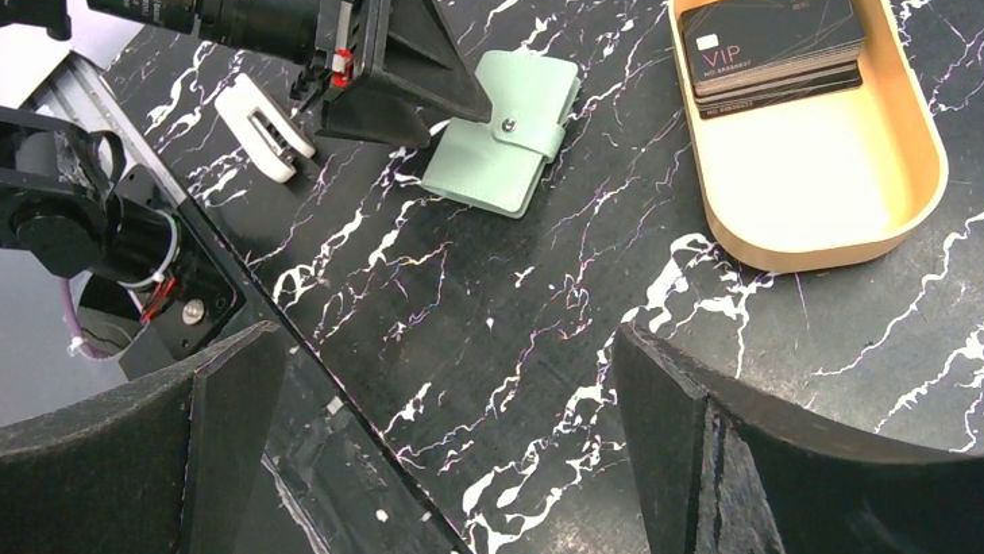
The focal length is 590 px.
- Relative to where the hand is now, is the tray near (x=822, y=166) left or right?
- right
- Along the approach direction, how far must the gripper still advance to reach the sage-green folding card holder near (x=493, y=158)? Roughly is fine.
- 208 mm
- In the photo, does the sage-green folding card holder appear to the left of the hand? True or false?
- false
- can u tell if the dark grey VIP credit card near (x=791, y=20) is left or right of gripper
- right
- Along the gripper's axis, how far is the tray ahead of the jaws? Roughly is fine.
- 158 mm
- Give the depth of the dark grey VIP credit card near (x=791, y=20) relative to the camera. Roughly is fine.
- 324 mm
